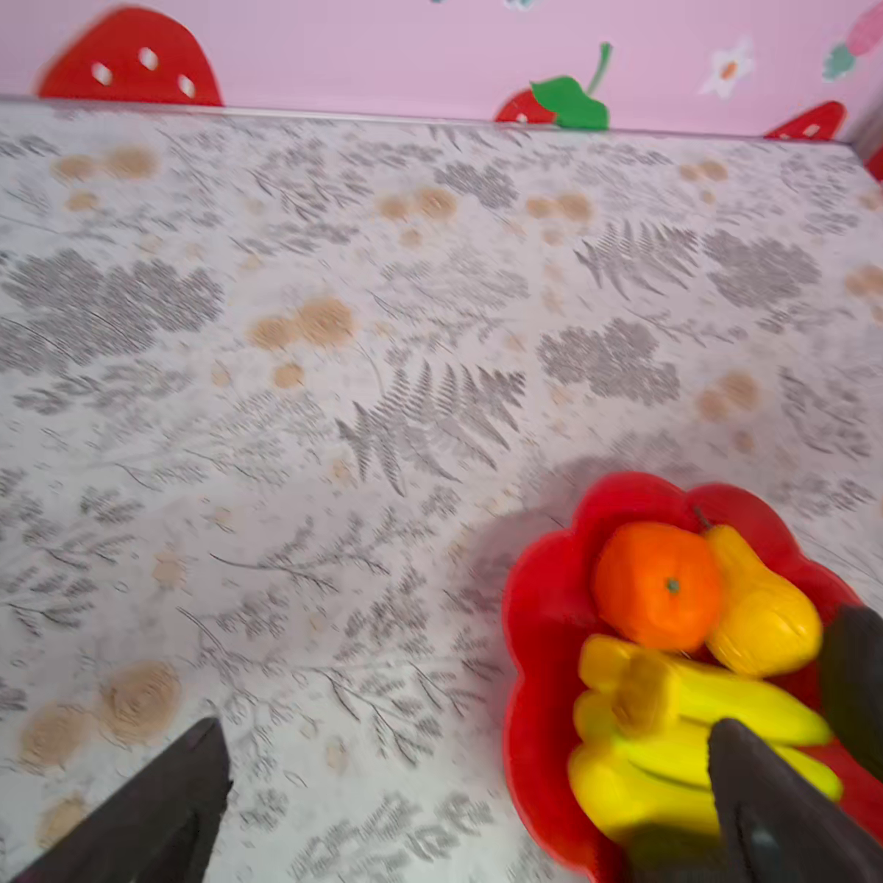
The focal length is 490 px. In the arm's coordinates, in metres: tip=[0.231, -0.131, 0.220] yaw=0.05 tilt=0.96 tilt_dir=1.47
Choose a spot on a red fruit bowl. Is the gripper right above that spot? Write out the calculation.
Red fruit bowl: pixel (548, 608)
Going straight down, the gripper lands at: (392, 737)
Error right in the image ≈ 0.082 m
Error up in the image ≈ 0.060 m
Image right, in the arm's axes = (cos(yaw), sin(yaw)) = (cos(0.05), sin(0.05)) = (0.999, 0.050)
Image up, in the arm's axes = (-sin(yaw), cos(yaw)) = (-0.050, 0.999)
Move = error right × image right + error up × image up = 0.082 × (0.999, 0.050) + 0.060 × (-0.050, 0.999) = (0.079, 0.064) m
Goal = tip + move = (0.231, -0.131) + (0.079, 0.064) = (0.310, -0.067) m
Length of the move = √(0.079² + 0.064²) = 0.102 m
Lined up (within 0.02 m)? 0.102 ≥ 0.02, so no
